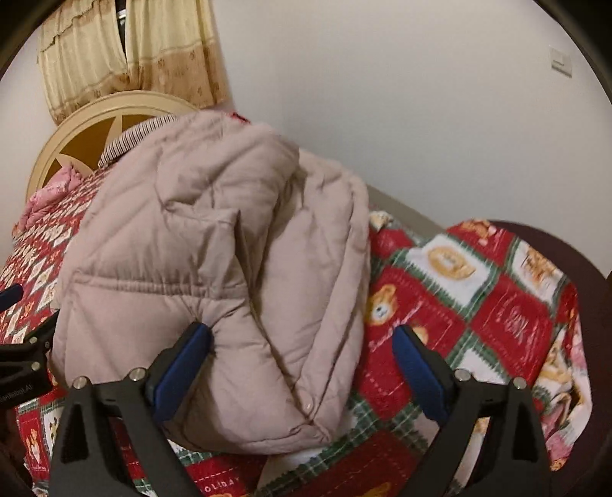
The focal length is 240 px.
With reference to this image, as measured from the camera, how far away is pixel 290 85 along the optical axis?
143.0 centimetres

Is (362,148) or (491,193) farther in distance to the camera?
(362,148)

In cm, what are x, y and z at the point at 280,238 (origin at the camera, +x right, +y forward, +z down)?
(-1.2, 14.3, -1.3)

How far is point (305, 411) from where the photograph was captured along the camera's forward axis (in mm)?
82

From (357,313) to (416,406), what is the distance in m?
0.074

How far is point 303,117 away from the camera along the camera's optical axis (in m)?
1.540

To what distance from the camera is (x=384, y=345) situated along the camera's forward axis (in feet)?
0.466

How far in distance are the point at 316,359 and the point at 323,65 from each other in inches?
61.58

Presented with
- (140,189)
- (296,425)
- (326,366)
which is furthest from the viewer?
(140,189)

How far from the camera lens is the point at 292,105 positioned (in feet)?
5.166

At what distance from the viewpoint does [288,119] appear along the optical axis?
1725mm

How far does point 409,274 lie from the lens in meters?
0.183

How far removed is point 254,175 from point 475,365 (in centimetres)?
20.2

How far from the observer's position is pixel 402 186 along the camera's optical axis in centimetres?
111.8

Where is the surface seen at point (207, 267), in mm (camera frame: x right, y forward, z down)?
(-39, 94, 3)

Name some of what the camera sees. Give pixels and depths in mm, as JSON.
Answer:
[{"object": "jacket", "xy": [214, 249], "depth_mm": 98}, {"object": "plain wall", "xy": [421, 96], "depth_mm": 708}]

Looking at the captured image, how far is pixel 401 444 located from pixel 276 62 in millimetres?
2136

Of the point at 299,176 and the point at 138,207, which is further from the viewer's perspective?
the point at 299,176
